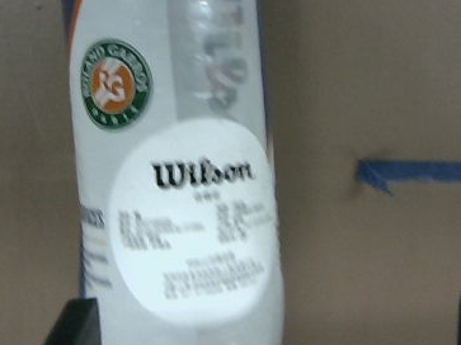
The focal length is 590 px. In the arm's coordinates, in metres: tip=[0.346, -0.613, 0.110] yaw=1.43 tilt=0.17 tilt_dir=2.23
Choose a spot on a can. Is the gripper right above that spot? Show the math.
Can: pixel (182, 273)
Where the gripper would land: (253, 271)
Offset right in the image ≈ -0.024 m
Offset up in the image ≈ 0.002 m
Image right, in the arm's axes = (cos(yaw), sin(yaw)) = (cos(1.43), sin(1.43)) = (0.140, 0.990)
Image up, in the arm's axes = (-sin(yaw), cos(yaw)) = (-0.990, 0.140)
Move = offset right · image right + offset up · image up = -0.024 · (0.140, 0.990) + 0.002 · (-0.990, 0.140) = (-0.005, -0.023) m
Target = tip + move = (0.346, -0.613) + (-0.005, -0.023) = (0.341, -0.636) m
Length of the move = √((-0.005)² + (-0.023)²) = 0.024 m
Lined up (within 0.02 m)? 0.024 ≥ 0.02, so no
